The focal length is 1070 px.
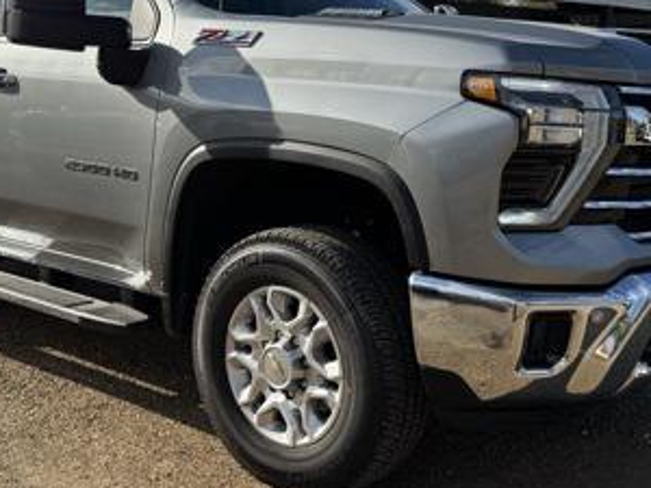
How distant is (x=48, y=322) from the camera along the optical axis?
575cm

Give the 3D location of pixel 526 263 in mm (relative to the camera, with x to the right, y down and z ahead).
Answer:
(567, 54, 3065)

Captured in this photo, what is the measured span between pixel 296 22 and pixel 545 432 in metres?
1.96

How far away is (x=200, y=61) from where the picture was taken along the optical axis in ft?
12.3

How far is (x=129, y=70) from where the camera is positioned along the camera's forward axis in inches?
152

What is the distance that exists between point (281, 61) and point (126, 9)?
36.9 inches

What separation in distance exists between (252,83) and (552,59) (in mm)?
1016

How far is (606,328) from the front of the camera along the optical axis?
3105mm

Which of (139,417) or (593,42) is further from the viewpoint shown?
(139,417)

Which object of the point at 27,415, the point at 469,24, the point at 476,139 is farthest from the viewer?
the point at 27,415

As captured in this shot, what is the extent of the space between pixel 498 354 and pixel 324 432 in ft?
2.29

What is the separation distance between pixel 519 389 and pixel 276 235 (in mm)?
953

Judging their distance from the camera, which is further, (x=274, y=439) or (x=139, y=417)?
(x=139, y=417)

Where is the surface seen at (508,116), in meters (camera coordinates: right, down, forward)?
(0.52, -0.37, 3.06)

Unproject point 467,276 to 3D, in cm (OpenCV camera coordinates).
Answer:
(41, 9, 313)

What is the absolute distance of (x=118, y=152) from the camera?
157 inches

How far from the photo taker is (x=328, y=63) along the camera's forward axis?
3.42 meters

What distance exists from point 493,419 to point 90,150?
6.09 feet

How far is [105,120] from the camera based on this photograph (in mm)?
4027

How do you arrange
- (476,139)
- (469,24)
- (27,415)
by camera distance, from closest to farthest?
(476,139)
(469,24)
(27,415)

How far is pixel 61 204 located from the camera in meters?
4.24

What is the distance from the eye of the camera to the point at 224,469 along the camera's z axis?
3882 millimetres

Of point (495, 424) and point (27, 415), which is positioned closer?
point (495, 424)
